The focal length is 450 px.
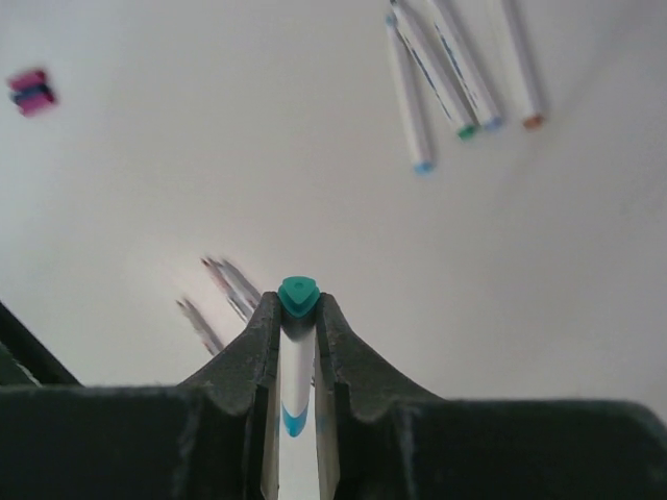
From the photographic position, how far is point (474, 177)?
1.022 ft

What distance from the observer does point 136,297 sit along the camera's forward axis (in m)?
0.414

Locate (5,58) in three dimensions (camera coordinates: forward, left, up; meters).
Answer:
(0.439, 0.338, 0.198)

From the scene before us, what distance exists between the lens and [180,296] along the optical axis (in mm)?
397

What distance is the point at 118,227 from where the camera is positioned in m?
0.413

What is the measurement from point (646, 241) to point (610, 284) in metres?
0.033

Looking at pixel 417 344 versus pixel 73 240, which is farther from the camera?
pixel 73 240

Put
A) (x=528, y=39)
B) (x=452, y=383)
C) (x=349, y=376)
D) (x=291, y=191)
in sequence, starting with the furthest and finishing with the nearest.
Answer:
1. (x=291, y=191)
2. (x=452, y=383)
3. (x=528, y=39)
4. (x=349, y=376)

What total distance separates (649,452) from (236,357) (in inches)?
2.81

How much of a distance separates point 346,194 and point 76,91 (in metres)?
0.288

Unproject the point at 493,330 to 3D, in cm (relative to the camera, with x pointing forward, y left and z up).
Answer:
(31.8, -11.0, -5.6)

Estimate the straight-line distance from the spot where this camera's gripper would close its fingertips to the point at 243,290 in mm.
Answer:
232

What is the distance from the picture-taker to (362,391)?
74mm

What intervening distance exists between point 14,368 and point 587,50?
0.603 m

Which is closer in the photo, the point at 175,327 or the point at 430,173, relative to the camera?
the point at 430,173

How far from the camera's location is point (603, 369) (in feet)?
0.980

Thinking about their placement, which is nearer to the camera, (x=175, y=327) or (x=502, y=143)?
(x=502, y=143)

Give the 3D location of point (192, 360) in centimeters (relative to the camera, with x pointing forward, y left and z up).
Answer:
(40.0, 12.8, -10.1)

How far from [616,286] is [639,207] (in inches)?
1.99

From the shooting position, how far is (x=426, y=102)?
316 mm

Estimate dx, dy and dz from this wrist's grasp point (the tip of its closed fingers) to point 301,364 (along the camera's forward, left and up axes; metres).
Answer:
(0.000, 0.000, -0.021)

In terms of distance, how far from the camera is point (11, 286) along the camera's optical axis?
468mm

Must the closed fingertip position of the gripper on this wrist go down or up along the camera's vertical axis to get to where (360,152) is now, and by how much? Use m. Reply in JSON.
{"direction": "up", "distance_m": 0.089}

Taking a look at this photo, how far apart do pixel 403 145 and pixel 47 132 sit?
355 millimetres

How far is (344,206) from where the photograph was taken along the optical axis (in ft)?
1.123

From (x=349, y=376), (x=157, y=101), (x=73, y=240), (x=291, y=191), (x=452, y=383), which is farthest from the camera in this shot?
(x=73, y=240)

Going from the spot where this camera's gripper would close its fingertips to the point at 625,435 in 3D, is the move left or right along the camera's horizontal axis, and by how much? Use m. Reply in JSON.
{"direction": "right", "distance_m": 0.032}
